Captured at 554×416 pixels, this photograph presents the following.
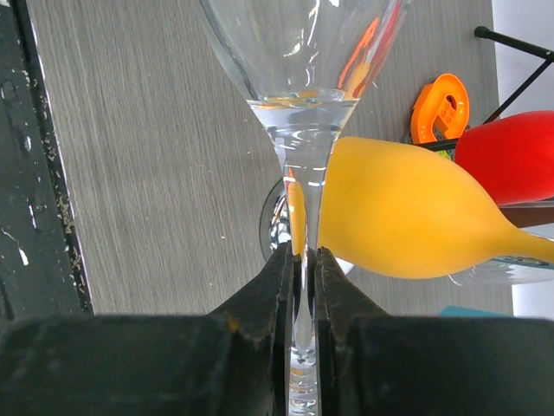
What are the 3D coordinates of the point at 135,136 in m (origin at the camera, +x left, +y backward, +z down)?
(0.129, -0.357, -0.066)

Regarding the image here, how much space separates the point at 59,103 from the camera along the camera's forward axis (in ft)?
1.072

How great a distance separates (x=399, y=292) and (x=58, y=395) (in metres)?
0.560

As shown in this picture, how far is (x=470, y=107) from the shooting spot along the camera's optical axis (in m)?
0.623

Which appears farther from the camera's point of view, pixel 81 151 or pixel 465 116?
pixel 465 116

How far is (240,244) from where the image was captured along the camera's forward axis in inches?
16.22

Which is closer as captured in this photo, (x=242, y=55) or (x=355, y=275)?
(x=242, y=55)

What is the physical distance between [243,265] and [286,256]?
0.975 feet

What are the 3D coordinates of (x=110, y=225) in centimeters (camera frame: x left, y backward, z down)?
(14.8, -34.9, 1.6)

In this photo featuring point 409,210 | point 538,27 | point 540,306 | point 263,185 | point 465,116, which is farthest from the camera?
point 540,306

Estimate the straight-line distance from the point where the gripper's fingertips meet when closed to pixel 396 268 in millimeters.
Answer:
70

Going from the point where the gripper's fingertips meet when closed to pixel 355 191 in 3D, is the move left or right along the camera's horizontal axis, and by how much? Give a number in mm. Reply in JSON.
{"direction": "right", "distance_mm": 31}

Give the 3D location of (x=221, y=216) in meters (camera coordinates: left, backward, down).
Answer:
(0.057, -0.401, 0.009)

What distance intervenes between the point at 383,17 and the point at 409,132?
49.6 centimetres

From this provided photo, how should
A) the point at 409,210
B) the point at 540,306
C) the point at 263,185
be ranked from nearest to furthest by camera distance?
1. the point at 409,210
2. the point at 263,185
3. the point at 540,306

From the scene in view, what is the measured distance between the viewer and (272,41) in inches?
3.33

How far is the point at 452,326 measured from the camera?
32mm

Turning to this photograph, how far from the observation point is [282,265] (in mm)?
115

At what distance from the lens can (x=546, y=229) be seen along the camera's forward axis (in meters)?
0.664

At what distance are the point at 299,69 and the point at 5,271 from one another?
323 millimetres

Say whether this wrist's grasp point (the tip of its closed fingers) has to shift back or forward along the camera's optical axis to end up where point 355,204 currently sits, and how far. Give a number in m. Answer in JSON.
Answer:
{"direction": "forward", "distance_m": 0.048}

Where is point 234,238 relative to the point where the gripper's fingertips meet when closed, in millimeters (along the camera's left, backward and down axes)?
(56, -260, 16)

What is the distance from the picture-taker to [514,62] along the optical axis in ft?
2.141

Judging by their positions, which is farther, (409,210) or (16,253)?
(16,253)

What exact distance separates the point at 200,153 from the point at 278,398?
1.124ft

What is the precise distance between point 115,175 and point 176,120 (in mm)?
77

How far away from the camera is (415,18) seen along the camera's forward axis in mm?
544
